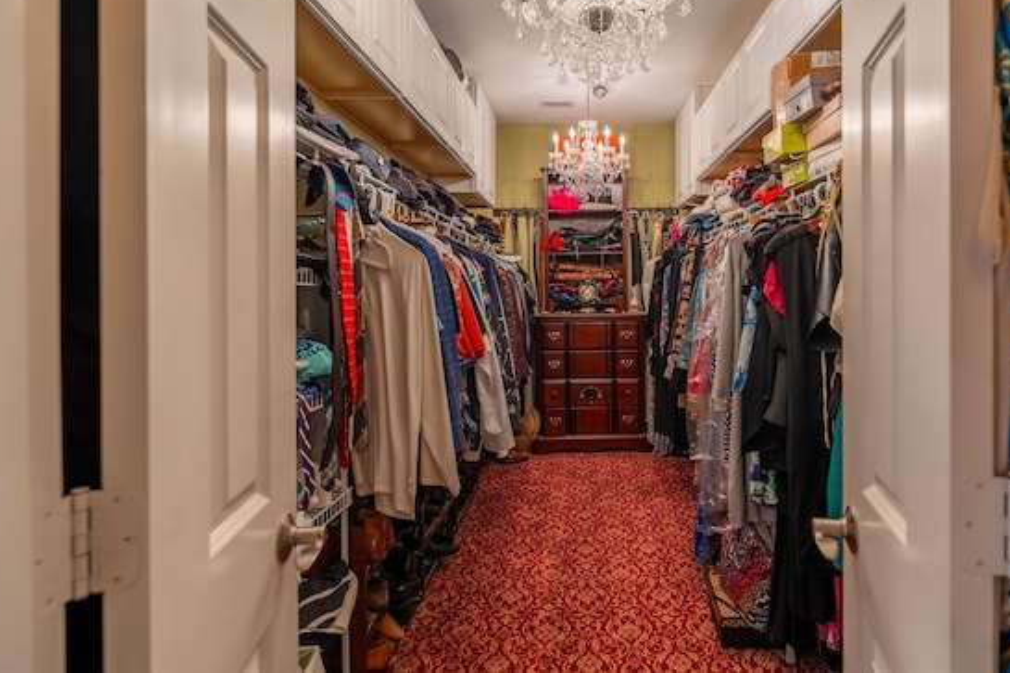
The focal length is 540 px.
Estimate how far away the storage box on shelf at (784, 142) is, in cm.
195.2
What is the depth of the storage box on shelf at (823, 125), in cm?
169.3
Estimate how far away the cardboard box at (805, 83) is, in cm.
197.1
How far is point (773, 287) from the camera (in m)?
1.509
